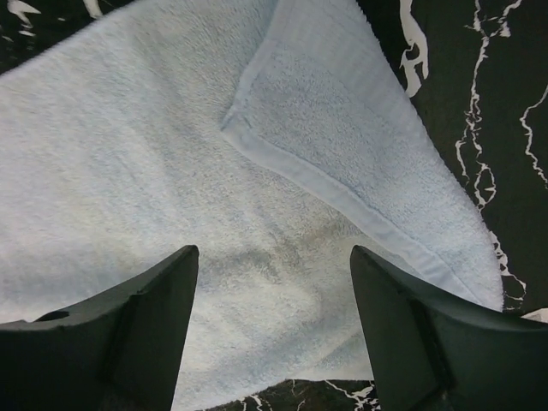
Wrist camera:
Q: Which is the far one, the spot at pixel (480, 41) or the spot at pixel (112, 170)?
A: the spot at pixel (112, 170)
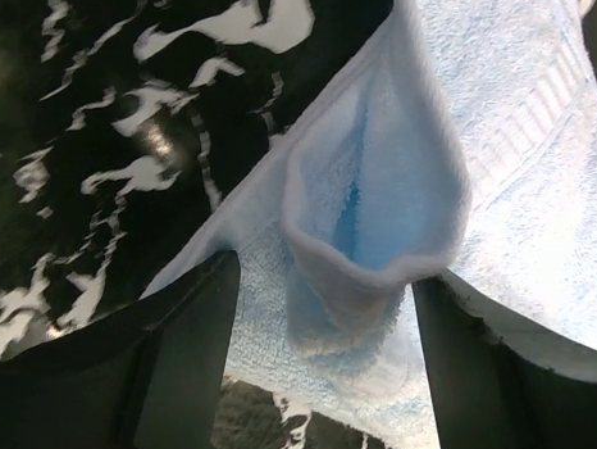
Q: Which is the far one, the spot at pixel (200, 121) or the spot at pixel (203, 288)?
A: the spot at pixel (200, 121)
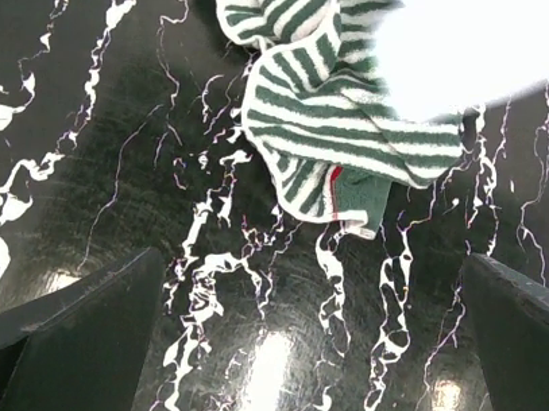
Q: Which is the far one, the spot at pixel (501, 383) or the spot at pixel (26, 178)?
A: the spot at pixel (26, 178)
